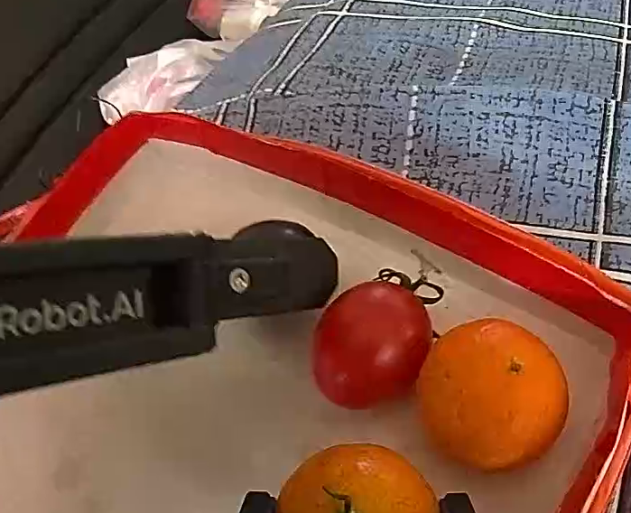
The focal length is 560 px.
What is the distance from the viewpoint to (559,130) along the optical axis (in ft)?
0.57

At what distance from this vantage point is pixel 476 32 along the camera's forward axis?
0.790ft

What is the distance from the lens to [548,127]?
174 mm

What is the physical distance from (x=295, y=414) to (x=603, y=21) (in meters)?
0.23

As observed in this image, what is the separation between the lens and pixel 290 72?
252 mm

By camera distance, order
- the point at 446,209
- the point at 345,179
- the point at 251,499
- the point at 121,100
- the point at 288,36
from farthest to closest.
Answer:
the point at 121,100 > the point at 288,36 > the point at 345,179 > the point at 446,209 > the point at 251,499

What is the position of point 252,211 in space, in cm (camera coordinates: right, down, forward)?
(-2.1, -1.5, 18.7)

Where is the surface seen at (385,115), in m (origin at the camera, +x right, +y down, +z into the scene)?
(0.025, -0.053, 0.200)

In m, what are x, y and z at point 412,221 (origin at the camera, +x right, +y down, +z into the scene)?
(0.027, -0.010, 0.157)

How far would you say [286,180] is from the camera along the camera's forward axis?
18.4cm

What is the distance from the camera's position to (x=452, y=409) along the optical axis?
0.12 metres

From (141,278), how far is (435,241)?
0.10 meters

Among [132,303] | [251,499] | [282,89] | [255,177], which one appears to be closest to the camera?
[132,303]

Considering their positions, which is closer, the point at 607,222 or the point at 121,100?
the point at 607,222

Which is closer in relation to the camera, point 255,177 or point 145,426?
point 145,426

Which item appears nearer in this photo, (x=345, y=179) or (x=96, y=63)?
(x=345, y=179)

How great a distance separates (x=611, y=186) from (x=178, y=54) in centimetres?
63.7

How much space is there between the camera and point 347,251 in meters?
0.17

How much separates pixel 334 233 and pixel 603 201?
0.09 meters

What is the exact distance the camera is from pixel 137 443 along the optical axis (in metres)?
0.16

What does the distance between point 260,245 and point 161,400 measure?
0.07 metres

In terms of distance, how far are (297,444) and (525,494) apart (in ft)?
0.20

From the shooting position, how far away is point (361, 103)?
8.03 inches
